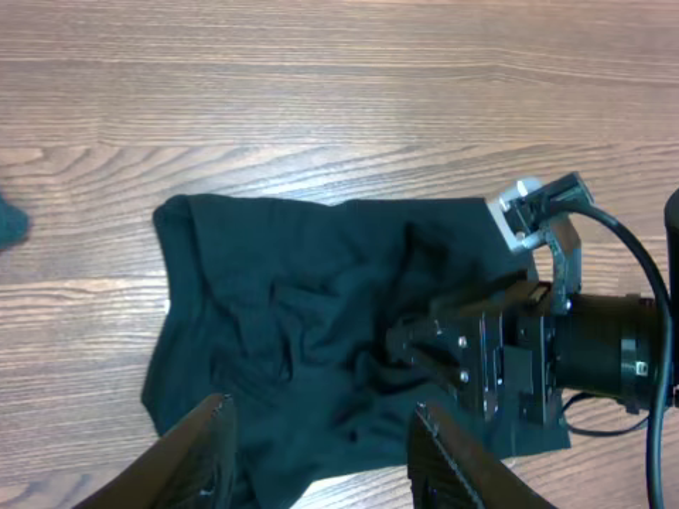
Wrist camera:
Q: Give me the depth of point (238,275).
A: 41.4 cm
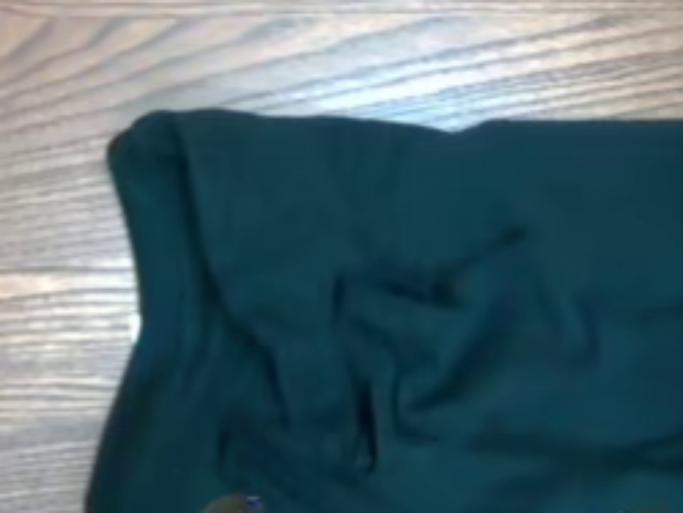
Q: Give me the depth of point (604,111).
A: 47.4 cm
